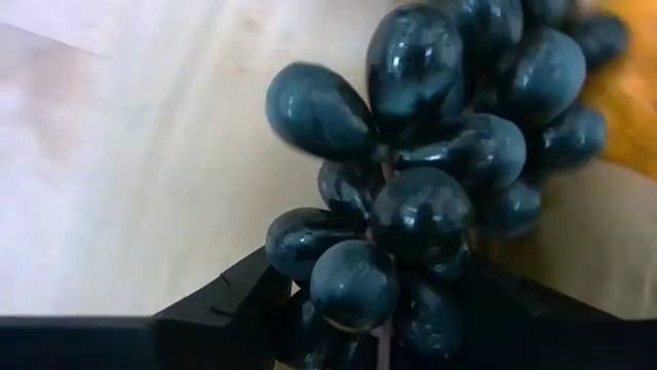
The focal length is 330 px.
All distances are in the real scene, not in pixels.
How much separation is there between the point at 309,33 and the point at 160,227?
0.075m

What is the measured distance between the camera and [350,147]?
7.4 centimetres

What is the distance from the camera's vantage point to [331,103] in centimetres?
7.1

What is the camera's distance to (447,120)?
7.4cm

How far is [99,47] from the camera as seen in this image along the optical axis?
9.1 centimetres

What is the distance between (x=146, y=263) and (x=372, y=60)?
91 millimetres

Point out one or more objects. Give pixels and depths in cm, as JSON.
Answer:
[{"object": "carrot", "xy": [626, 93], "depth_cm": 8.7}]

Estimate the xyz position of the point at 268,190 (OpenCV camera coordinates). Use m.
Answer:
(-0.020, 0.001, 0.107)

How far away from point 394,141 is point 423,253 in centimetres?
2.6

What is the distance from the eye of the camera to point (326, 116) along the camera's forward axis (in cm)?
7.1

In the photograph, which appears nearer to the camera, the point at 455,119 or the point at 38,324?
the point at 38,324

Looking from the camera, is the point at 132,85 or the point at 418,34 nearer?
the point at 418,34

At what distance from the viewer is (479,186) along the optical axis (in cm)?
7.5

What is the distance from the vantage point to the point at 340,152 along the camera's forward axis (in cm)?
7.5

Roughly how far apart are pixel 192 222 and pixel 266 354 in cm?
4.9

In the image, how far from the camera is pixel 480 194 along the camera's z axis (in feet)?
0.253

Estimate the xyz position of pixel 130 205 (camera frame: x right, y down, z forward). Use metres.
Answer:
(-0.061, 0.005, 0.100)

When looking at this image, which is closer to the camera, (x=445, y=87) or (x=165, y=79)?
(x=445, y=87)
